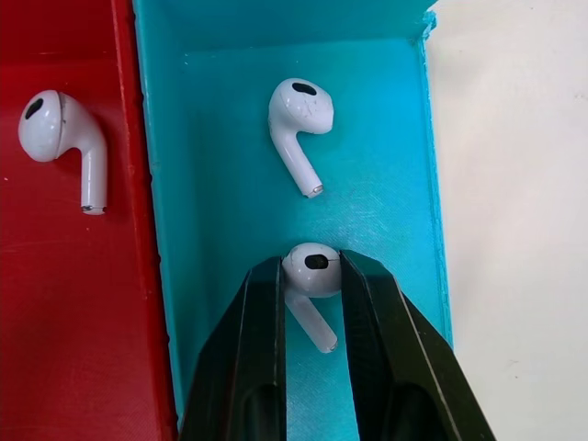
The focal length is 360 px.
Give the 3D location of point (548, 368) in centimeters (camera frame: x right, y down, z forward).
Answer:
(8.6, 5.0, 12.2)

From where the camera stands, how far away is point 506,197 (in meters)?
0.118

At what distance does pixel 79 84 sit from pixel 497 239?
139 millimetres

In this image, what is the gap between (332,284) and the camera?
0.307ft

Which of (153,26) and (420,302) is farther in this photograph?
(420,302)

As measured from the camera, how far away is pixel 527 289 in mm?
120

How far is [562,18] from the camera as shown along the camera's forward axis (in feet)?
0.386

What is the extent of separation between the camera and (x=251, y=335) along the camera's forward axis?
0.217 ft

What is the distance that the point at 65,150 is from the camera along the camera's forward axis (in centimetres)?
10.1

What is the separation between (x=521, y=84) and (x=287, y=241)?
0.091m

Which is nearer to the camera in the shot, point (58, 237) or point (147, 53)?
point (147, 53)

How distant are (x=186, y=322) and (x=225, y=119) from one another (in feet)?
0.190

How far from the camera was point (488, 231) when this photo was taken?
0.117m

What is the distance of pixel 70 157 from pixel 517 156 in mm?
142

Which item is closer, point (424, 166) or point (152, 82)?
point (152, 82)

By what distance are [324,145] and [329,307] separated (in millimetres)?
49

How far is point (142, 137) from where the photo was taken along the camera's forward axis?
7.8 cm

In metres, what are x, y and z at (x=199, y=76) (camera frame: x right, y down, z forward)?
(-0.027, -0.042, 0.107)

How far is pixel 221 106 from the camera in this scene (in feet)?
0.351

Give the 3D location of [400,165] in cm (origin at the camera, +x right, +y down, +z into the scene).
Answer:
(3.4, -1.7, 11.4)

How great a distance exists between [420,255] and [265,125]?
6.3 cm
